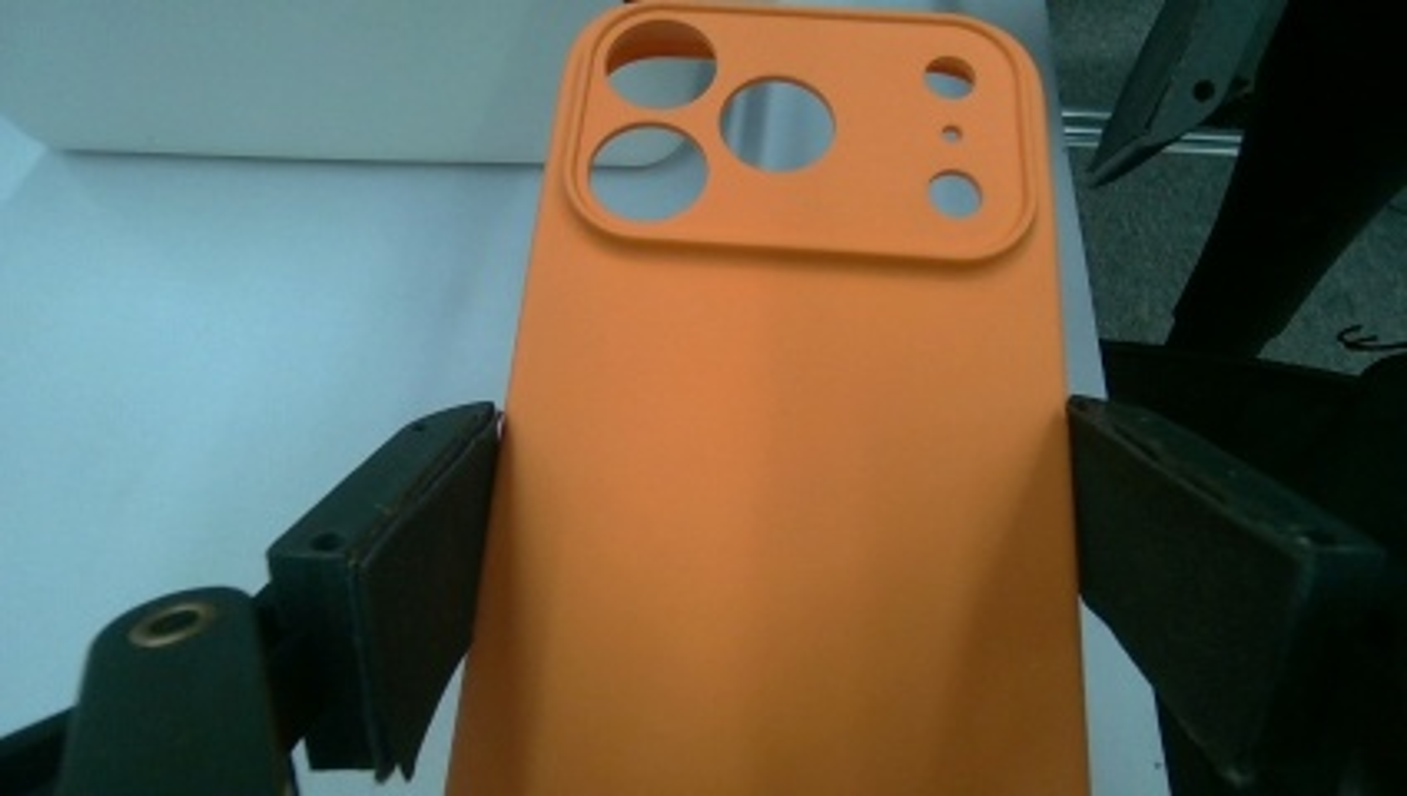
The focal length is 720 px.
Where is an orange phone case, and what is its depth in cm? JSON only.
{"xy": [778, 621], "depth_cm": 8.0}
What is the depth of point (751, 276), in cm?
9.3
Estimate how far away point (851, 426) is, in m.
0.087
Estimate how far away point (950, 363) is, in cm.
8.9
